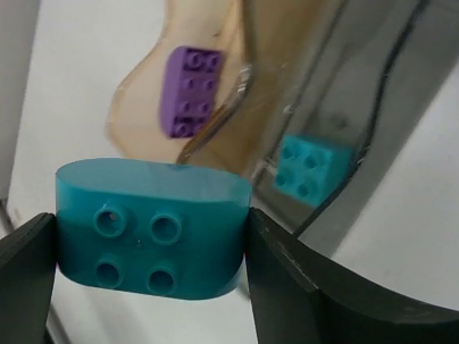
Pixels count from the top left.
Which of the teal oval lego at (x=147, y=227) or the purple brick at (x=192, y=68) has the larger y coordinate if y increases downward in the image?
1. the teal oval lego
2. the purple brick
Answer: 1.
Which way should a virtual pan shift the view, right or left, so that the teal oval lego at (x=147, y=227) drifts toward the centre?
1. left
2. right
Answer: 1.
